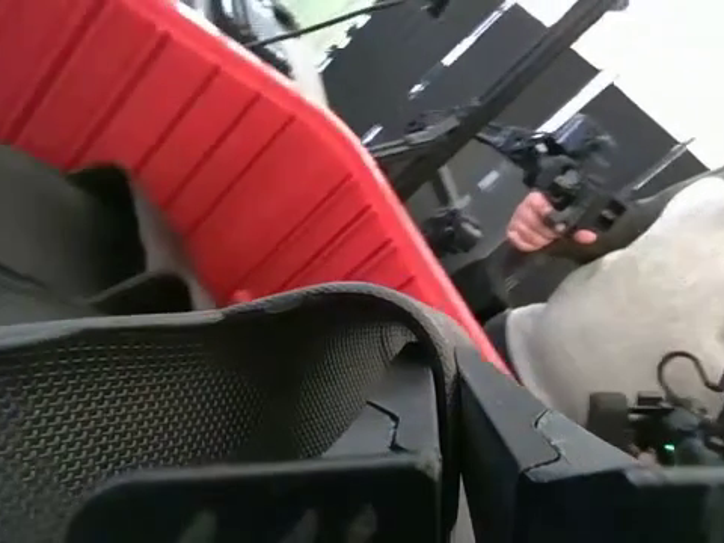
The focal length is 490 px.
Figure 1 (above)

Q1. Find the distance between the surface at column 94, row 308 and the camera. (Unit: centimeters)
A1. 25.3 cm

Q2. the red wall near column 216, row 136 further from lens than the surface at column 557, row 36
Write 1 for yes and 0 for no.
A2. 0

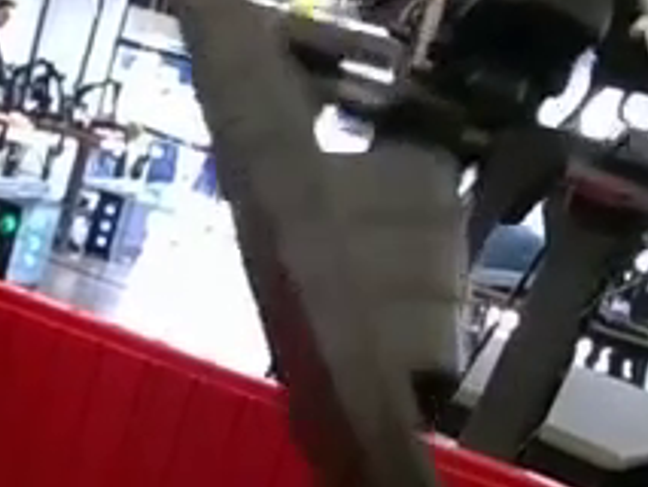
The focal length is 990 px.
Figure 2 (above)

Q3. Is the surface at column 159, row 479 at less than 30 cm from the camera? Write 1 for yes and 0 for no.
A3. 0

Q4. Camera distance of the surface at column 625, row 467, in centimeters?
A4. 102.8 cm

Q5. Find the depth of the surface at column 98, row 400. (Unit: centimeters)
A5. 59.4 cm

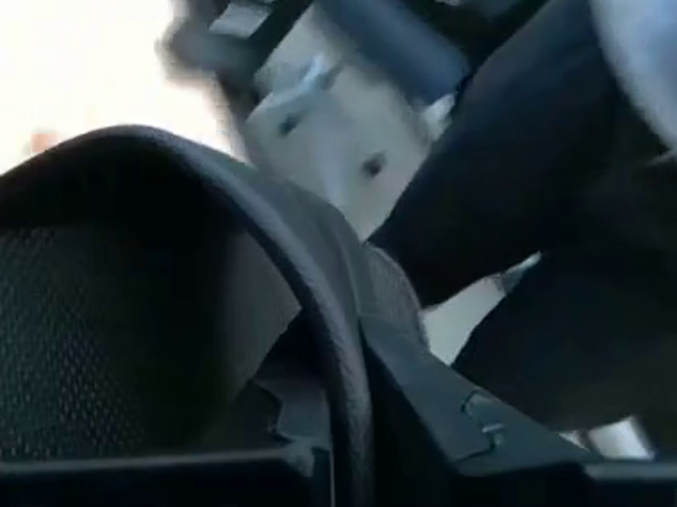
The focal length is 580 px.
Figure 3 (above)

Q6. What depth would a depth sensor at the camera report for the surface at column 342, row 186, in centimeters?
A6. 166.5 cm

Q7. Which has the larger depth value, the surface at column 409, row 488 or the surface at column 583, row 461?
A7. the surface at column 409, row 488

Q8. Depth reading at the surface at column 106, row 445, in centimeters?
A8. 13.0 cm

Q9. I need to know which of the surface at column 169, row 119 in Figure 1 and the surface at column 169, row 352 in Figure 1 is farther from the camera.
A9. the surface at column 169, row 119 in Figure 1

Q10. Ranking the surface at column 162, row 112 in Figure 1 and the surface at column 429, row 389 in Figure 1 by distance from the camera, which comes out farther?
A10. the surface at column 162, row 112 in Figure 1

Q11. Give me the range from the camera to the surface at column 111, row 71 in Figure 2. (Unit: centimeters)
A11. 533.7 cm

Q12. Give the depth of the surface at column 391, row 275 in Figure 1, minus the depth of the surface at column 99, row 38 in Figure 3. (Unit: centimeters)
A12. 6.5 cm

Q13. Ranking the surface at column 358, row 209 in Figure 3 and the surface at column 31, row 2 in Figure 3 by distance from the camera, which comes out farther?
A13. the surface at column 358, row 209 in Figure 3

